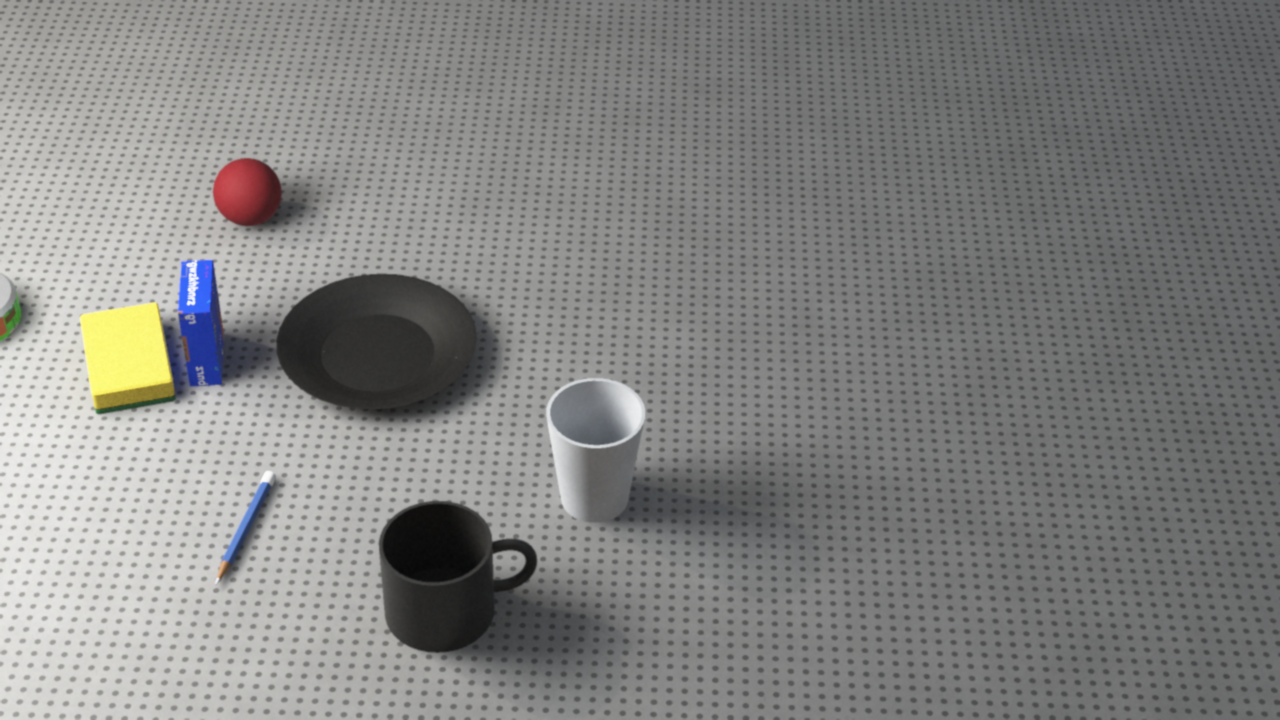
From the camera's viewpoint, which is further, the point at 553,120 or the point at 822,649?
the point at 553,120

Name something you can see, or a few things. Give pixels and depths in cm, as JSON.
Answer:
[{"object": "plate", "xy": [376, 341], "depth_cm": 201.6}, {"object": "mug", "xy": [443, 556], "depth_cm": 180.6}]

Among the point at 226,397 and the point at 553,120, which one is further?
the point at 553,120

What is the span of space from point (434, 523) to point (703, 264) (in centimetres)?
46.6

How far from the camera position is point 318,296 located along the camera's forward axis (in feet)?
6.686

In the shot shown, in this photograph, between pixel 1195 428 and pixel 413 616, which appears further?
pixel 1195 428

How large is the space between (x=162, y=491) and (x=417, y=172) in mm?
486

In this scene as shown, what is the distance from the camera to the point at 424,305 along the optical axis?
80.42 inches

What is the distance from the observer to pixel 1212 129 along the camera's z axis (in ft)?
7.519

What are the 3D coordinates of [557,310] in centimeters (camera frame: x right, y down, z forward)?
(-7.8, -4.7, 205.9)

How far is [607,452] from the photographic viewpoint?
1.789 m

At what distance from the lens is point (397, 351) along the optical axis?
2.007 m

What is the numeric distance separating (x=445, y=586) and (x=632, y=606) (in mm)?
176

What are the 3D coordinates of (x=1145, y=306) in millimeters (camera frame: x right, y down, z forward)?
(486, -51, 2084)

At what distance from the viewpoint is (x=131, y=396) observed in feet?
6.359

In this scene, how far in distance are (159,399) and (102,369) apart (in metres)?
0.057

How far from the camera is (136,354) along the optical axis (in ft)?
6.436

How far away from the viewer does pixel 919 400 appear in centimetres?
198.2
